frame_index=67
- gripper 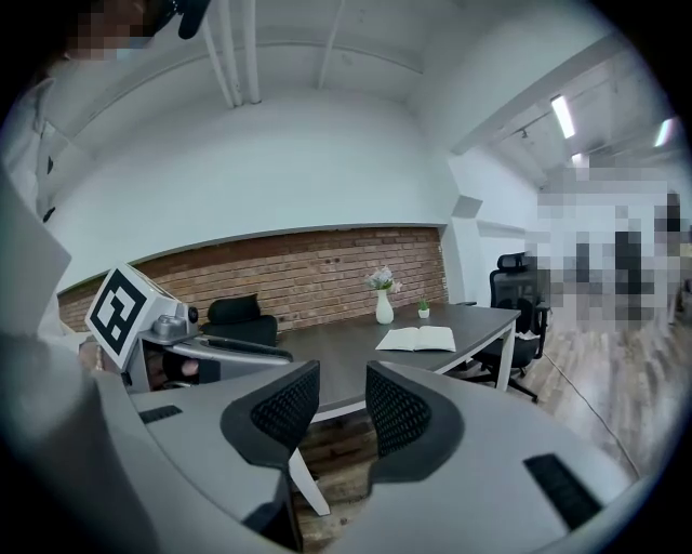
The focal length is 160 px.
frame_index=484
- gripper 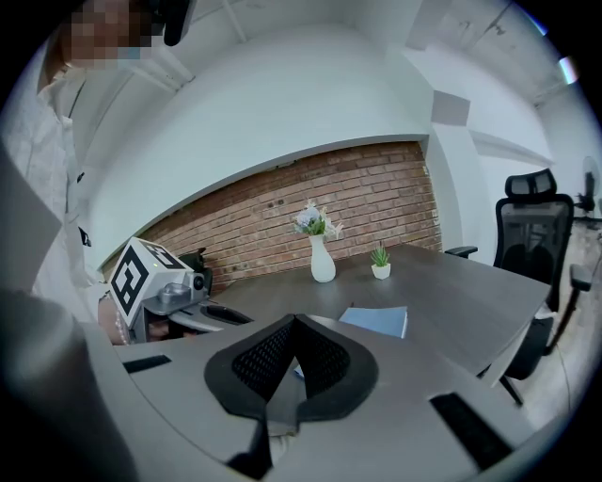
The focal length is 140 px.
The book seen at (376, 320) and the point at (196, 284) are thirty-five centimetres apart.
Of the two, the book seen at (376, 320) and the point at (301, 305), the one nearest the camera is the book seen at (376, 320).
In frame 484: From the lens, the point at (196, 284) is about fifteen centimetres away.
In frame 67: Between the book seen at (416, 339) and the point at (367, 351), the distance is twenty-one centimetres.
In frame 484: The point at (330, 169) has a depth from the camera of eighty-three centimetres.
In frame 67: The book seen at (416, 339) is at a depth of sixty-two centimetres.
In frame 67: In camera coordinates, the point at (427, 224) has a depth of one hundred thirty-three centimetres.
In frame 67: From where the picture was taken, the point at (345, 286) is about one hundred twenty-two centimetres away.
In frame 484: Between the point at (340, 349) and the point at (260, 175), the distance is one hundred two centimetres.
